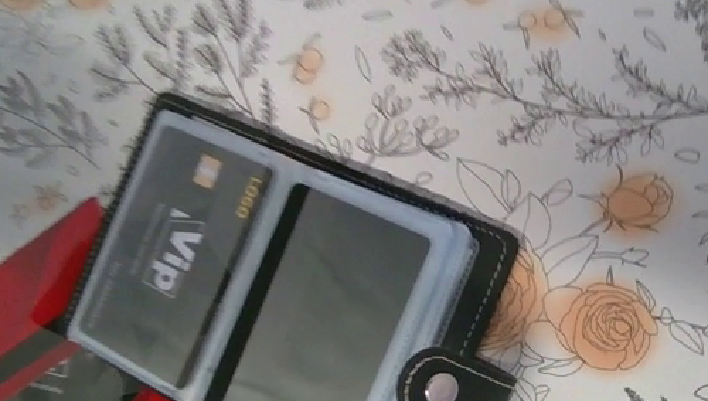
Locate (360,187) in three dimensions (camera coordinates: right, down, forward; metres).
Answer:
(0.003, -0.004, 0.205)

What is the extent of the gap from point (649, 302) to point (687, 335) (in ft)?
0.047

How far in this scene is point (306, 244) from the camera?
0.685 ft

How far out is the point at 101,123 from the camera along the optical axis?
27.0 cm

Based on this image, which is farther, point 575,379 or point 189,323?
point 189,323

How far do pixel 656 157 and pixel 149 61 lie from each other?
0.202 m

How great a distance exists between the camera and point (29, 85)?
291mm

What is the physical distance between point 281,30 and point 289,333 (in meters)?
0.115

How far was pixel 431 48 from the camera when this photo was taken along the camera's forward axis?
215 mm

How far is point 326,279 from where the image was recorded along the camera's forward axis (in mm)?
204

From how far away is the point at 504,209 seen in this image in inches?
7.71

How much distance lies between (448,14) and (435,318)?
0.106 metres

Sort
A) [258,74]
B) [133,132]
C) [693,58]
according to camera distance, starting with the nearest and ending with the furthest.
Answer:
1. [693,58]
2. [258,74]
3. [133,132]

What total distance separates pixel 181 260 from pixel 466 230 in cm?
10.7

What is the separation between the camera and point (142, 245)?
23.9cm

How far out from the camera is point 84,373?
0.834ft

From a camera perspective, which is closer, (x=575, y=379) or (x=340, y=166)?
(x=575, y=379)

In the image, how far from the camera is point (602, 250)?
18.2 cm

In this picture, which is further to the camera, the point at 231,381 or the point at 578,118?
the point at 231,381

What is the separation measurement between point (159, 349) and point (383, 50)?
0.135 metres

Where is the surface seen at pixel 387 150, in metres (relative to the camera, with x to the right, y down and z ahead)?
(0.012, -0.017, 0.216)

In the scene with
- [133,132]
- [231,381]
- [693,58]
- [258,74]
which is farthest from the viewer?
[133,132]

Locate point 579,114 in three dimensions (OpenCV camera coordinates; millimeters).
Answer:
(73, -28, 190)
